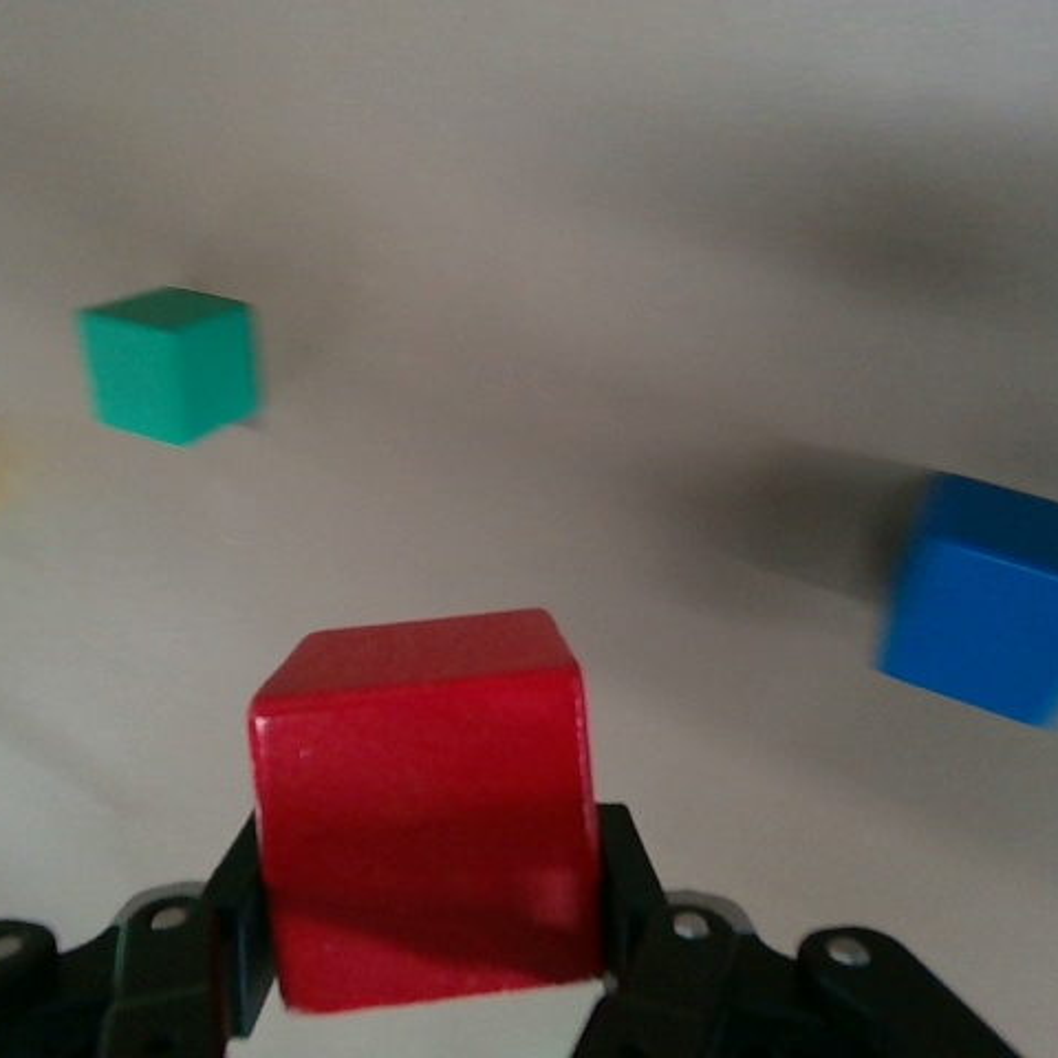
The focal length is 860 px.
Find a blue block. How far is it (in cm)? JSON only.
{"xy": [999, 598], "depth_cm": 23.1}
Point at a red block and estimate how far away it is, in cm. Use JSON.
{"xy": [422, 803], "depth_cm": 13.1}
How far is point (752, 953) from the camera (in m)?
0.11
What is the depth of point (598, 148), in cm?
27.1
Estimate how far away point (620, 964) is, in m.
0.12
